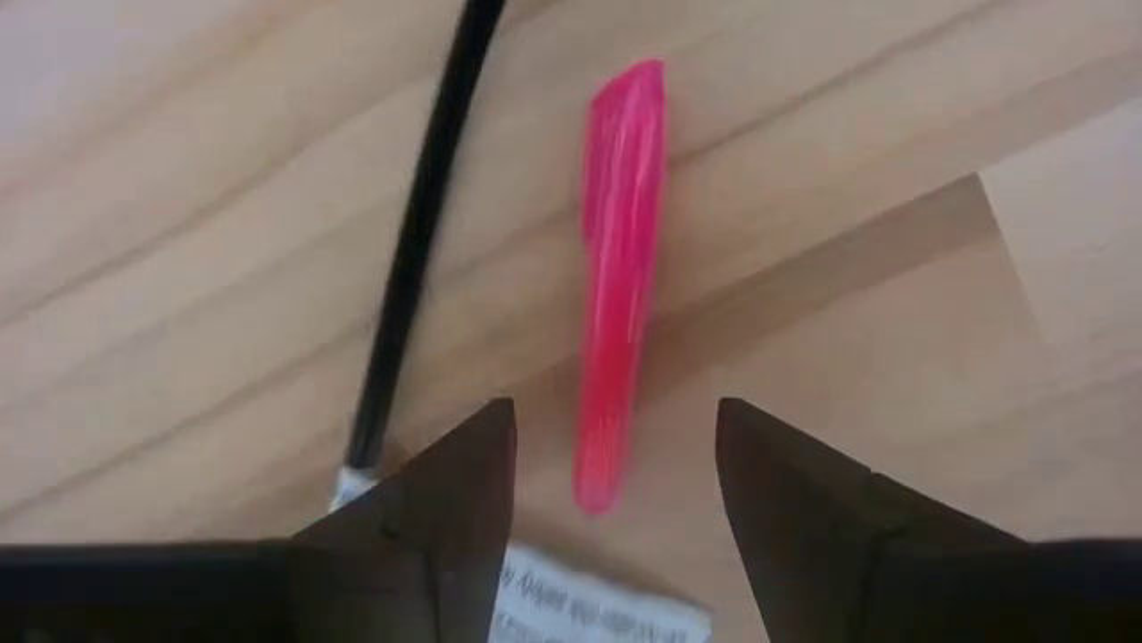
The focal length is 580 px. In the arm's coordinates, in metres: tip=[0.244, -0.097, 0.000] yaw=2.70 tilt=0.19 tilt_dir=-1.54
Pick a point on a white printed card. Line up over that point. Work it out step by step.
White printed card: at (589, 599)
Spot straight below the gripper: (621, 401)
Gap right in the picture ≈ -0.007 m
Gap up in the picture ≈ -0.049 m
Picture right, in the arm's axes = (cos(yaw), sin(yaw)) = (cos(2.70), sin(2.70)) = (-0.904, 0.427)
Picture up, in the arm's axes = (-sin(yaw), cos(yaw)) = (-0.427, -0.904)
Move = gap right × picture right + gap up × picture up = -0.007 × (-0.904, 0.427) + (-0.049) × (-0.427, -0.904) = (0.027, 0.041) m
Target = tip + move = (0.244, -0.097) + (0.027, 0.041) = (0.271, -0.056) m
Length of the move = √(0.027² + 0.041²) = 0.049 m
Lined up already (within 0.02 m)? 0.049 ≥ 0.02, so no
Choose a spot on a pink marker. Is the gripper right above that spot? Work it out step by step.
Pink marker: at (618, 284)
Spot straight below the gripper: (621, 401)
Gap right in the picture ≈ -0.001 m
Gap up in the picture ≈ 0.025 m
Picture right, in the arm's axes = (cos(yaw), sin(yaw)) = (cos(2.70), sin(2.70)) = (-0.904, 0.427)
Picture up, in the arm's axes = (-sin(yaw), cos(yaw)) = (-0.427, -0.904)
Move = gap right × picture right + gap up × picture up = -0.001 × (-0.904, 0.427) + 0.025 × (-0.427, -0.904) = (-0.010, -0.023) m
Target = tip + move = (0.244, -0.097) + (-0.010, -0.023) = (0.234, -0.120) m
Length of the move = √((-0.010)² + (-0.023)²) = 0.025 m
Lined up (within 0.02 m)? 0.025 ≥ 0.02, so no
